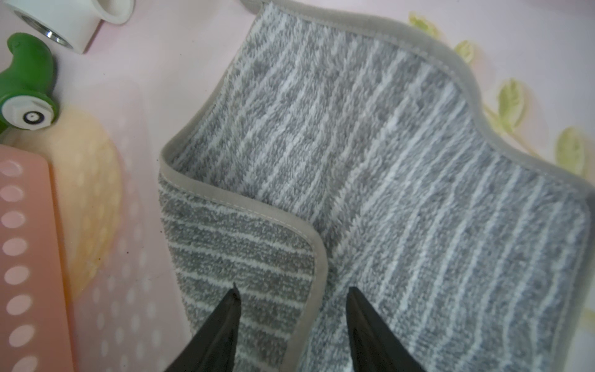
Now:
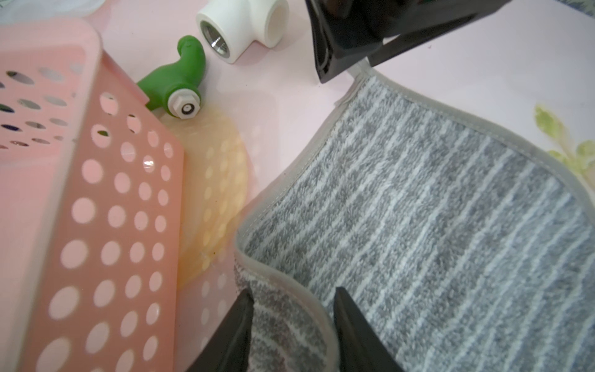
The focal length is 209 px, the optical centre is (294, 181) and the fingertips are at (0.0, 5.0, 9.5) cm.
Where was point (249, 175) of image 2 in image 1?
[121, 171]
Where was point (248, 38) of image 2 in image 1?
[90, 19]
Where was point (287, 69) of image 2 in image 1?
[144, 43]
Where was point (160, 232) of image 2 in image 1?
[16, 254]
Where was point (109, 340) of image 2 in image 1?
out of view
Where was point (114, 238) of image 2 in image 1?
out of view
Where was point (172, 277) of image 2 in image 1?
[55, 294]
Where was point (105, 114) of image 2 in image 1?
out of view
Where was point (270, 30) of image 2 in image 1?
[105, 2]
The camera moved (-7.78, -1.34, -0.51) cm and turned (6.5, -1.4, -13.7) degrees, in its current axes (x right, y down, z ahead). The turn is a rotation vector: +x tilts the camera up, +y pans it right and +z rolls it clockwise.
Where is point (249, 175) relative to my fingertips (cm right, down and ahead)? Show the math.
Match in image 1: (121, 171)
Lens distortion: small
Without the rotation = (121, 171) rotated by (-6.5, 1.4, 13.7) degrees = (135, 156)
Shift in x = 135 - 249 = -114 px
Pixels from centre = 135 - 294 = -159 px
Depth = (focal length · move right - pixels from centre · move ahead) / shift = (209 · (-7.78) - (-159) · (-0.51)) / (-114) = (-1626.02 - 81.09) / (-114) = -1707.11 / (-114) = 15.0 cm
Right of the camera = (x - centre x) · depth / focal length = (249 - 294) · 15.0 / 209 = -3.2 cm
Down from the camera = (y - centre y) · depth / focal length = (175 - 181) · 15.0 / 209 = -0.4 cm
From the fingertips = (right, down, depth) - fingertips = (-3.2, -0.4, 15.0) - (0.0, 5.0, 9.5) = (-3.2, -5.4, 5.5) cm
Between the fingers? no
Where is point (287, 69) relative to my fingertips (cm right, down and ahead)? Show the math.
Match in image 1: (144, 43)
Lens distortion: small
Without the rotation = (144, 43) rotated by (-6.5, 1.4, 13.7) degrees = (193, 49)
Shift in x = 193 - 287 = -94 px
Pixels from centre = 193 - 294 = -101 px
Depth = (focal length · move right - pixels from centre · move ahead) / shift = (209 · (-7.78) - (-101) · (-0.51)) / (-94) = (-1626.02 - 51.51) / (-94) = -1677.53 / (-94) = 17.8 cm
Right of the camera ≈ -0.6 cm
Down from the camera ≈ -8.9 cm
From the fingertips = (right, down, depth) - fingertips = (-0.6, -8.9, 17.8) - (0.0, 5.0, 9.5) = (-0.6, -13.9, 8.3) cm
Between the fingers? no
